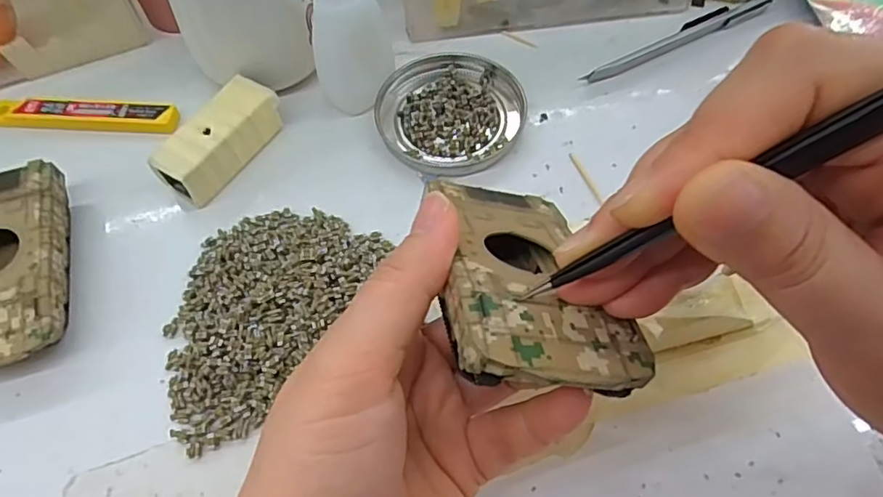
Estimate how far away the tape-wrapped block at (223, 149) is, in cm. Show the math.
Edge pixels: (170, 187), (269, 88)
Actual span ≈ 7.1 cm
Apparent span = √((269 - 170)² + (187 - 88)²) = 140 px
Focal length ≈ 580 px
Depth = focal length × actual span / apparent span = 580 × 7.1 / 140 = 29.4 cm
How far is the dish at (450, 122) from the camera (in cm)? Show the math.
Edge pixels: (374, 114), (527, 114)
Actual span ≈ 8.4 cm
Apparent span = 527 - 374 = 153 px
Depth = focal length × actual span / apparent span = 580 × 8.4 / 153 = 31.8 cm
